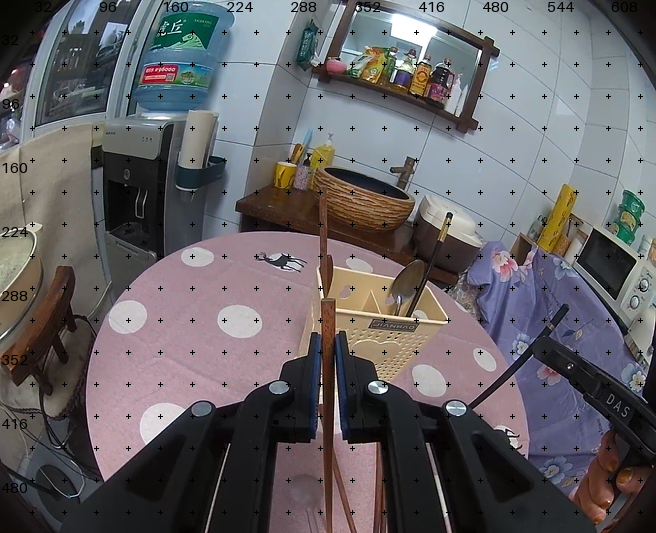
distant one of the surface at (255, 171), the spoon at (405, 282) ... the surface at (255, 171)
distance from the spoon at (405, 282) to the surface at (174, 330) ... 32 centimeters
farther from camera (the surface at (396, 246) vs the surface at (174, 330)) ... the surface at (396, 246)
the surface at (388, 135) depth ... 98 centimeters
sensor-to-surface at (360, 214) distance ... 77 centimeters
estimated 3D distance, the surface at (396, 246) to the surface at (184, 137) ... 73 centimeters
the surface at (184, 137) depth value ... 52 centimeters
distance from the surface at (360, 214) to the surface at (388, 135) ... 52 centimeters
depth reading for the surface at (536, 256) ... 89 centimeters
